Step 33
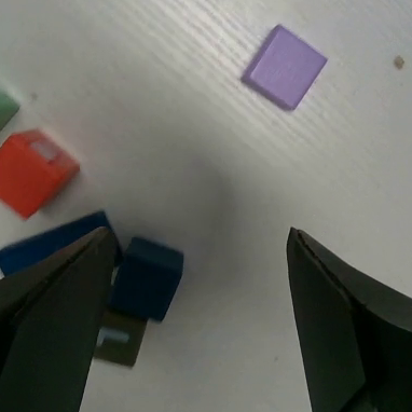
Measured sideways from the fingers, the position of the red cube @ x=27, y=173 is 8.1 cm left.
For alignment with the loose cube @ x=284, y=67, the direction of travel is right.
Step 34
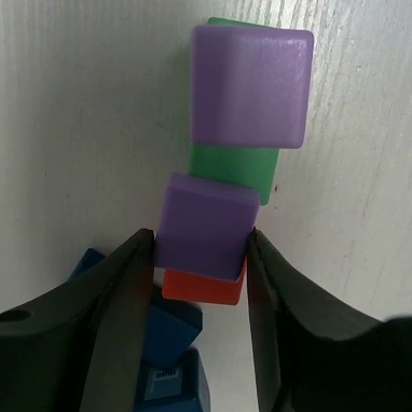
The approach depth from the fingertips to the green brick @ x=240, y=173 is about 1.3 cm.
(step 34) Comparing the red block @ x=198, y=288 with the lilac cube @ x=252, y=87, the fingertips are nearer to the red block.
